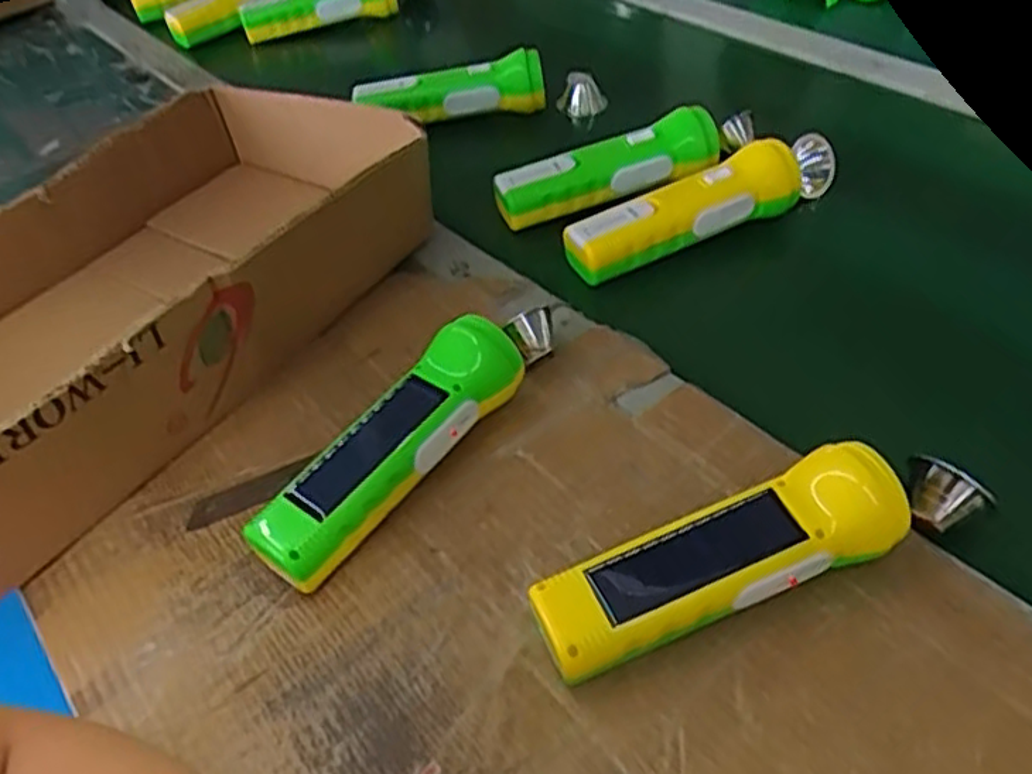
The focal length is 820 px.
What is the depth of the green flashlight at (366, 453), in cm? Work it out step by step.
Edge pixels: (271, 568), (506, 333)
Actual size ≈ 17.2 cm
Apparent size = sqrt((506 - 271)^2 + (568 - 333)^2) = 332 px
Depth = focal length * actual size / apparent size = 820 * 17.2 / 332 = 42.5 cm
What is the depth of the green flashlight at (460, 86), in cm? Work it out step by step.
Edge pixels: (351, 101), (540, 58)
Actual size ≈ 16.9 cm
Apparent size = sqrt((540 - 351)^2 + (101 - 58)^2) = 194 px
Depth = focal length * actual size / apparent size = 820 * 16.9 / 194 = 71.4 cm
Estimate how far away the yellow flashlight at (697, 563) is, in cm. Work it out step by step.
Edge pixels: (539, 628), (899, 478)
Actual size ≈ 17.0 cm
Apparent size = sqrt((899 - 539)^2 + (628 - 478)^2) = 390 px
Depth = focal length * actual size / apparent size = 820 * 17.0 / 390 = 35.7 cm
